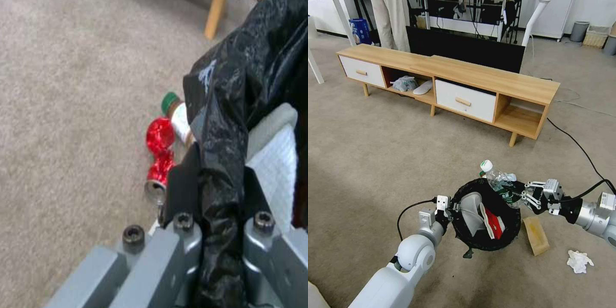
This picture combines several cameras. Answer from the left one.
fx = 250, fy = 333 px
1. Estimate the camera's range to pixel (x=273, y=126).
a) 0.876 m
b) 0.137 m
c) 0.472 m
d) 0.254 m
b
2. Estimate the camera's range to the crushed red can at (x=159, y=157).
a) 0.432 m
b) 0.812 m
a
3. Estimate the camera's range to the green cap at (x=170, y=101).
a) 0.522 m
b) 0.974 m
a
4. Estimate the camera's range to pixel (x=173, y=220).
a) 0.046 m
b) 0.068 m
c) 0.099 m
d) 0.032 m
c
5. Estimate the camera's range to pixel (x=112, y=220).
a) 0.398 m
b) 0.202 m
a
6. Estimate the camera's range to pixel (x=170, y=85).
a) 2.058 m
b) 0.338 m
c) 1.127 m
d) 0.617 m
d
